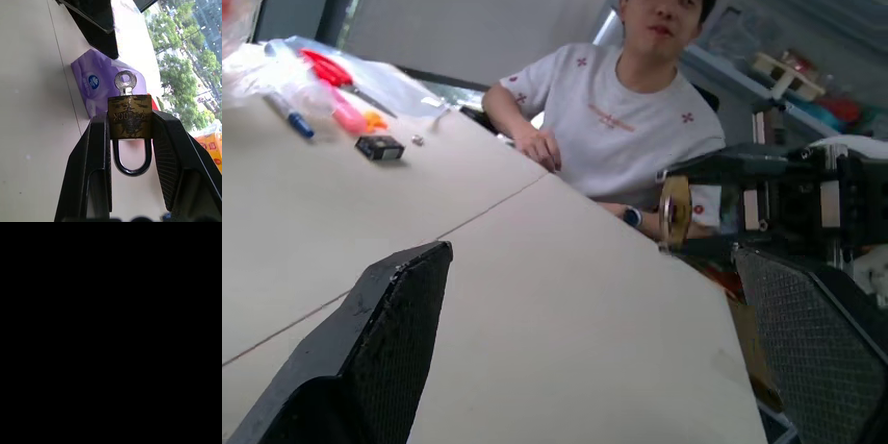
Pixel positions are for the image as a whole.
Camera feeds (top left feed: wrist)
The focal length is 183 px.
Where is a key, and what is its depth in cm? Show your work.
Pixel: (123, 82)
Edge pixels: (114, 82), (136, 82)
Apparent size = 136 - 114 = 22 px
True size ≈ 1.3 cm
Distance from the camera = focal length × true size / apparent size = 183 × 1.3 / 22 = 10.8 cm
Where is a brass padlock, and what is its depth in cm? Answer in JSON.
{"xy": [129, 125], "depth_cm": 9.5}
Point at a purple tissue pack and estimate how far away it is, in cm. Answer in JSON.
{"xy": [98, 79], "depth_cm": 30.3}
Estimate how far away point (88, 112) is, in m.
0.342
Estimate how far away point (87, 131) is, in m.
0.079
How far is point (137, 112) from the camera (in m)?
0.096
